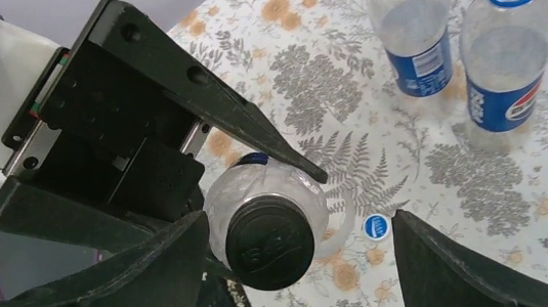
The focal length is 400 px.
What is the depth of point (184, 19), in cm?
67.2
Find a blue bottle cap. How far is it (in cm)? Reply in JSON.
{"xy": [376, 227], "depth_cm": 42.5}
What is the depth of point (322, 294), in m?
0.441
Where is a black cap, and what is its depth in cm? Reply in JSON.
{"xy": [270, 245], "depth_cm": 14.5}
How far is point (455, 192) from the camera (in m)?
0.420
